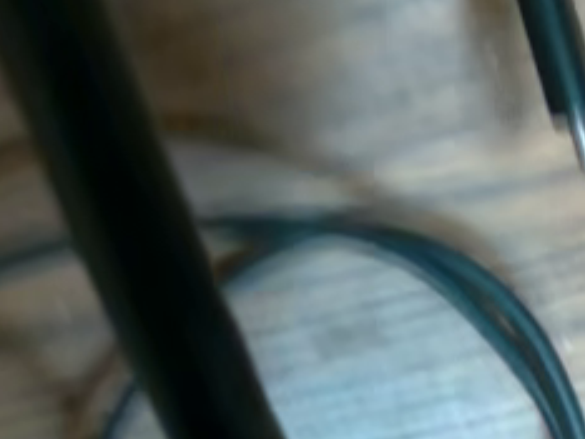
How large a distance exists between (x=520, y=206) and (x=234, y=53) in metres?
0.055

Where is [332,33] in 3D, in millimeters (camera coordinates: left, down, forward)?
(-7, -29, 130)

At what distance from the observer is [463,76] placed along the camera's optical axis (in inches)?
5.23

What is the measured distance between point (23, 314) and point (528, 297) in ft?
0.290

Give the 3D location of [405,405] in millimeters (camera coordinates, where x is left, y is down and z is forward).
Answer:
(-22, 35, 152)

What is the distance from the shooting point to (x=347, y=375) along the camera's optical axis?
0.149 meters

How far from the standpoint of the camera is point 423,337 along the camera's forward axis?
0.484 feet

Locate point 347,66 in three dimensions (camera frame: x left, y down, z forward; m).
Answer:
(-0.009, -0.024, 0.131)

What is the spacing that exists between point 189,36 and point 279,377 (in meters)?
0.062

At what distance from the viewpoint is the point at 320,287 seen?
14.3cm

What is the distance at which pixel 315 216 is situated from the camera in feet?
0.456

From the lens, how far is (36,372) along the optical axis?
0.478 feet

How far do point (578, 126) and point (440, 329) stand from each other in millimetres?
44

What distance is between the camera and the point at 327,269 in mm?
142

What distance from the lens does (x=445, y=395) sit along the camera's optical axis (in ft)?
0.498

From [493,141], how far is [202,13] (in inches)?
2.03

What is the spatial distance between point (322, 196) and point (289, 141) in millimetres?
11

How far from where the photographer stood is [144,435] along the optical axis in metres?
0.151
